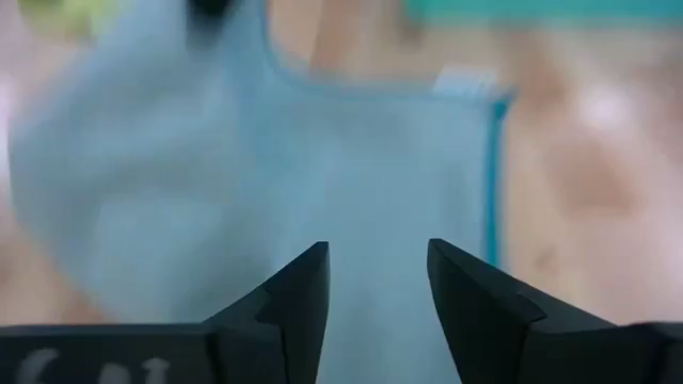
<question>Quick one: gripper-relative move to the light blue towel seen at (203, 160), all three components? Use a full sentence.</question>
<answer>Seen from the gripper's frame, the fingertips reach the light blue towel seen at (203, 160) by moving 8.7cm left, 0.9cm up and 8.5cm forward.</answer>
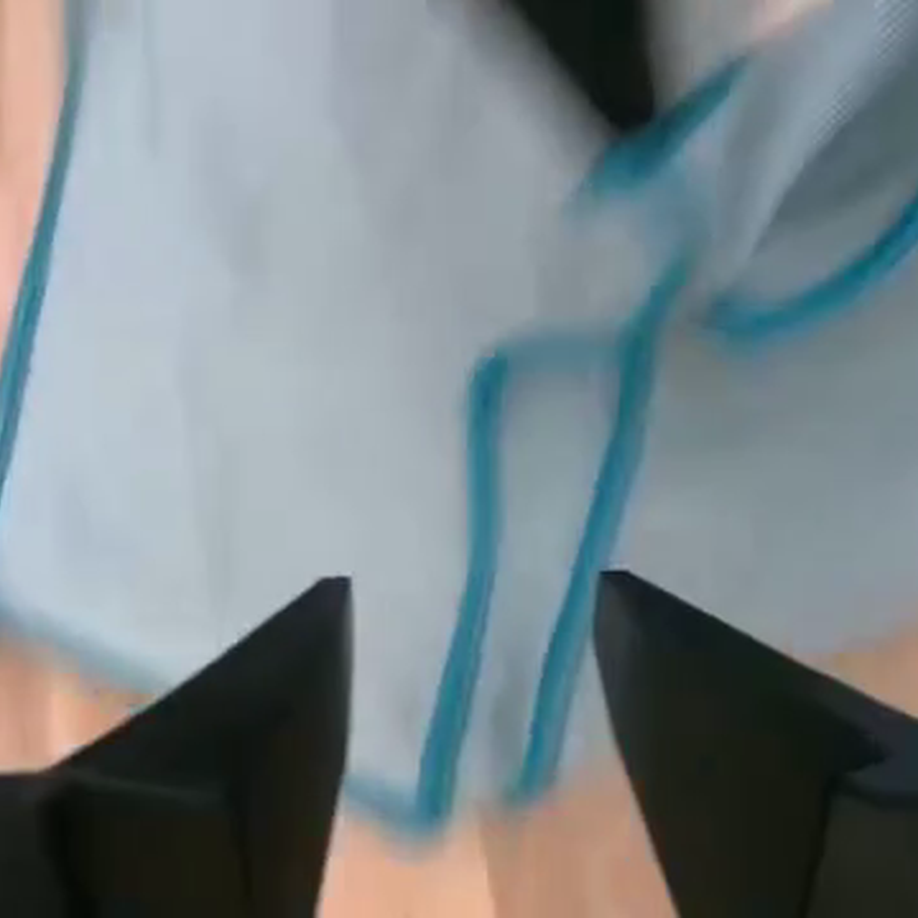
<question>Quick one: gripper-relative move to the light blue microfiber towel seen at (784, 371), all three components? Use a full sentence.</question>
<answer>Seen from the gripper's frame, the fingertips reach the light blue microfiber towel by moving 5.9cm right, 2.2cm up and 4.6cm forward.</answer>
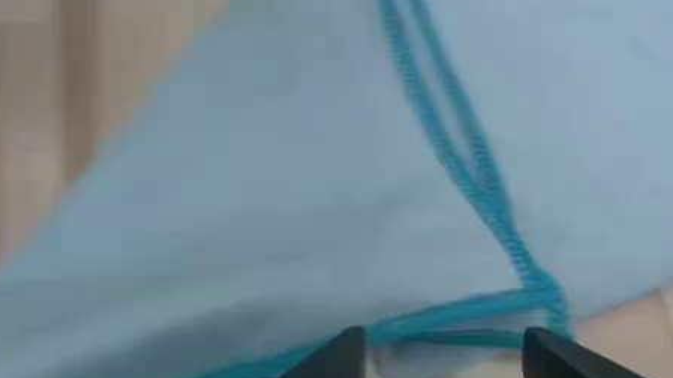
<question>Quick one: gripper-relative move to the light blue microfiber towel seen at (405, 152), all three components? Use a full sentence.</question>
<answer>Seen from the gripper's frame, the fingertips reach the light blue microfiber towel by moving 0.9cm left, 3.3cm up and 6.8cm forward.</answer>
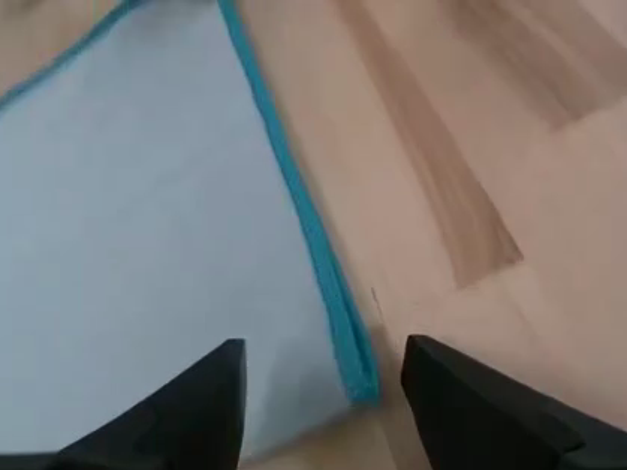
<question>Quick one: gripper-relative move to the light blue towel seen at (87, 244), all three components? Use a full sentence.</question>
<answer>Seen from the gripper's frame, the fingertips reach the light blue towel by moving 7.4cm left, 1.0cm up and 5.6cm forward.</answer>
